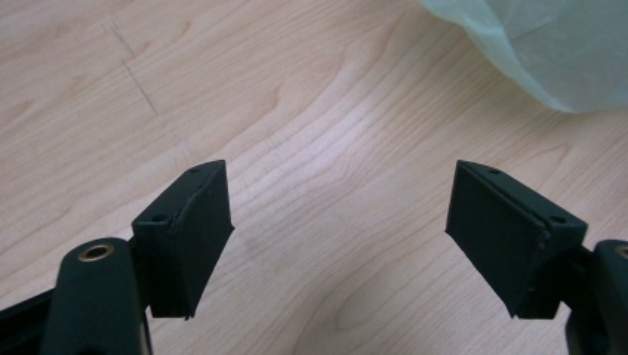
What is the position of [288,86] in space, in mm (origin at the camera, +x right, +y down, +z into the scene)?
(-16, -57, 199)

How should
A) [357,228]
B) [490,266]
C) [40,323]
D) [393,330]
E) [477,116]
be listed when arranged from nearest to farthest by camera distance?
[40,323], [490,266], [393,330], [357,228], [477,116]

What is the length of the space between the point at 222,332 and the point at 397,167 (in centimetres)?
11.4

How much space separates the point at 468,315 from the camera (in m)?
0.135

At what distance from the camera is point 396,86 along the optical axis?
0.637 feet

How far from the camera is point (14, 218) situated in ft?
0.554

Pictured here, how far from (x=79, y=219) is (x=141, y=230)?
131 mm

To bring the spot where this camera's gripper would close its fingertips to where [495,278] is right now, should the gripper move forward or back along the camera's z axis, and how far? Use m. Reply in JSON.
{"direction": "back", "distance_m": 0.030}

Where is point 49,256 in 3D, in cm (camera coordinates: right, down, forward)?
(-13.1, 3.9, 15.8)

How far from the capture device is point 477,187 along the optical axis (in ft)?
0.294

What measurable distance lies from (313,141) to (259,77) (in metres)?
0.060

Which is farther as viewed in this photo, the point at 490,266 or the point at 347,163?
the point at 347,163

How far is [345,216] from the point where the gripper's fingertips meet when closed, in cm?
4.7

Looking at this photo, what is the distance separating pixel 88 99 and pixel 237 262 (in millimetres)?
151

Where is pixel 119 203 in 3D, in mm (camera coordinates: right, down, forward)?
(-103, 14, 169)

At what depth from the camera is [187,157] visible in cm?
18.0

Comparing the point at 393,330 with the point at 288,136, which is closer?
the point at 393,330

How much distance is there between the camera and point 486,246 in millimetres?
87

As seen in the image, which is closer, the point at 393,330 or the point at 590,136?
the point at 393,330

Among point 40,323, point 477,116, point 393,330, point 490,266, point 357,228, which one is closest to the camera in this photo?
point 40,323

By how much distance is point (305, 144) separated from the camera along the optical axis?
17.9 centimetres

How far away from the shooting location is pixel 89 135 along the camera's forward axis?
0.628ft

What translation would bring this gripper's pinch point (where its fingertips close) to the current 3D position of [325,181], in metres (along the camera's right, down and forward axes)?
(-0.004, -0.006, 0.054)

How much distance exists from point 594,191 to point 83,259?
206 mm

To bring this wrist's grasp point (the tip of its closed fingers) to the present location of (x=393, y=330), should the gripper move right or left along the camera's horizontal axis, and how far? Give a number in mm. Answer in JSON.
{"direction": "right", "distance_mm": 23}

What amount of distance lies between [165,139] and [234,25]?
0.332 feet

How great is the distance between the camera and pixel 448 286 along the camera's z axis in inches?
5.53
